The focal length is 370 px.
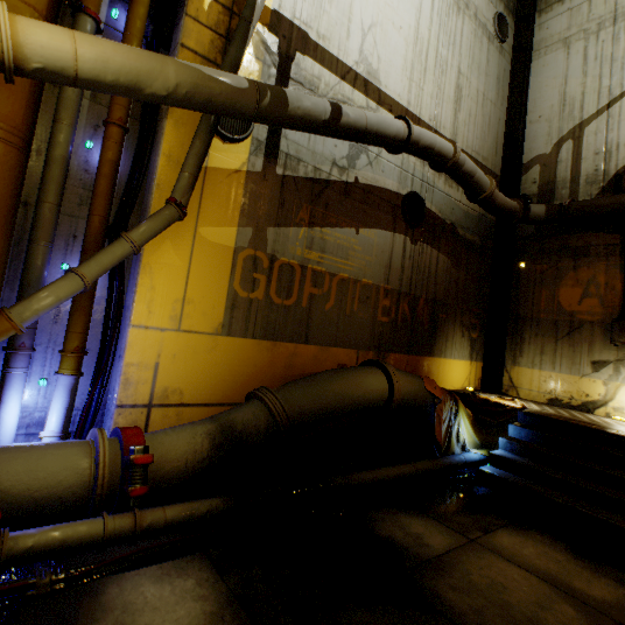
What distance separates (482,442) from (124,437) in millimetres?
7080

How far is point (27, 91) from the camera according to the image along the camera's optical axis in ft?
12.8

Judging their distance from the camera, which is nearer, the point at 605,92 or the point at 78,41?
the point at 78,41

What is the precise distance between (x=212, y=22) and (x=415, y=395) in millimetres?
6905

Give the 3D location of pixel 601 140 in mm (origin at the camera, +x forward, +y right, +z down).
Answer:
(9319, 7182, -4315)

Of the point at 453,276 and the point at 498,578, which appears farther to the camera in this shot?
the point at 453,276

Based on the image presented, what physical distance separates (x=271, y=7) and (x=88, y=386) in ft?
21.6

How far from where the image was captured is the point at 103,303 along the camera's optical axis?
5.08 metres

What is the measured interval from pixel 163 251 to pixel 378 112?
5427mm

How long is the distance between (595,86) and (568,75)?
0.88m

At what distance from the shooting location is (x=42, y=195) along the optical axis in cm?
426

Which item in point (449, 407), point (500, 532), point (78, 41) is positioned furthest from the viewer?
point (449, 407)

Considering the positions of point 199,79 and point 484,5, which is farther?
point 484,5

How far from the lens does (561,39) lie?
404 inches

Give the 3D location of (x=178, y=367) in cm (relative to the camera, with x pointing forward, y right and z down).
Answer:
(536, -193, 78)

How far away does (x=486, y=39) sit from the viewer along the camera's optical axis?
401 inches

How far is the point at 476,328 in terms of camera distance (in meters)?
10.5

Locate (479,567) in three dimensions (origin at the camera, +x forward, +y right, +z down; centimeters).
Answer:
(420, 178, 270)

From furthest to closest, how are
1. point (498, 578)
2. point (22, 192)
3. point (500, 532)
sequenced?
1. point (500, 532)
2. point (22, 192)
3. point (498, 578)

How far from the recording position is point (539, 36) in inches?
423

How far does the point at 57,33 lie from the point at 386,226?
6202 millimetres

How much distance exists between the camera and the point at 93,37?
11.3 ft

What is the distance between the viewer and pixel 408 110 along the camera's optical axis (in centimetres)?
824
